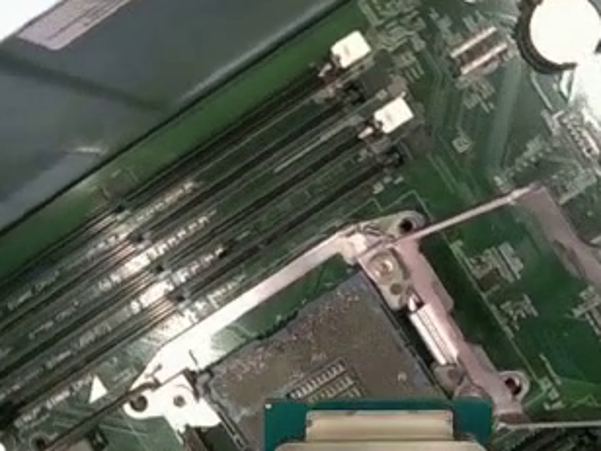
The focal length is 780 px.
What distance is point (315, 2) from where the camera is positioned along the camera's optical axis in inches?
8.23

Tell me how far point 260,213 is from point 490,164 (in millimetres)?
68

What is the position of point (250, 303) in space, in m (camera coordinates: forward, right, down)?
(0.226, -0.014, 0.023)

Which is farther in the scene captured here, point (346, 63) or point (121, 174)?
point (121, 174)

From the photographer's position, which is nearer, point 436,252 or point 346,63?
point 346,63

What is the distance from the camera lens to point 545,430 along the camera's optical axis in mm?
223

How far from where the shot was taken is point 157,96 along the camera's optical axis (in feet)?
0.635

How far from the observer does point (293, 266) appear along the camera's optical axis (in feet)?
0.737

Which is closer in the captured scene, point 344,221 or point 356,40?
point 356,40

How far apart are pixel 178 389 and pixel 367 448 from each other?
88 millimetres

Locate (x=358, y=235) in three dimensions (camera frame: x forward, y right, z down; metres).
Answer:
(0.222, 0.017, 0.003)

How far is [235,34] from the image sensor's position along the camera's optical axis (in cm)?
18.7

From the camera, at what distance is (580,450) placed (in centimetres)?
22.0

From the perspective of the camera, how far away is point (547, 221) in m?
0.222

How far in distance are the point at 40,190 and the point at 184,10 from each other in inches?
3.94

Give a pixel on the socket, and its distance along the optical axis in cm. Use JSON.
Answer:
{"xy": [307, 366], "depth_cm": 22.5}

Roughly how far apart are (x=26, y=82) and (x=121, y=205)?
100 mm

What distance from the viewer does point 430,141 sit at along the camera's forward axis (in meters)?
0.221
